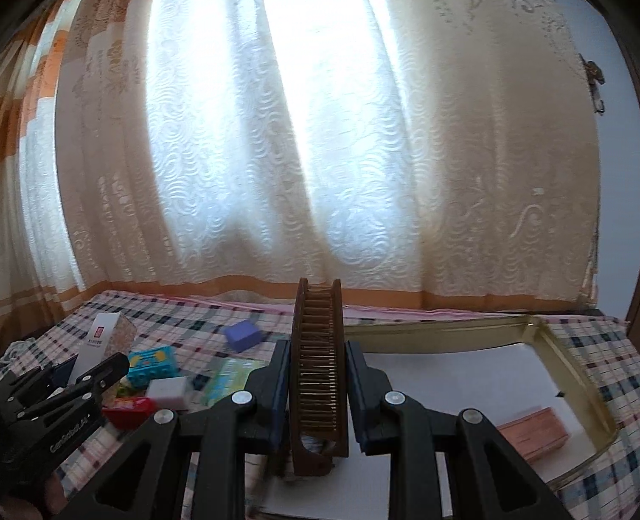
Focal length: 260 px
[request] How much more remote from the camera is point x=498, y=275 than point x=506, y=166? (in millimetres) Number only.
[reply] 61
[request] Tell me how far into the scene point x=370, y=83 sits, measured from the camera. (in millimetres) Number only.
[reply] 257
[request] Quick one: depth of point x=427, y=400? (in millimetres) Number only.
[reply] 203
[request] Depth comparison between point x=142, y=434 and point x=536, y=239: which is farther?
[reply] point x=536, y=239
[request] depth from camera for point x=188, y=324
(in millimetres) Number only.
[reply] 374
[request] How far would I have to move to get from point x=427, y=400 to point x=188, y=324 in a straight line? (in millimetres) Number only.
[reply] 359
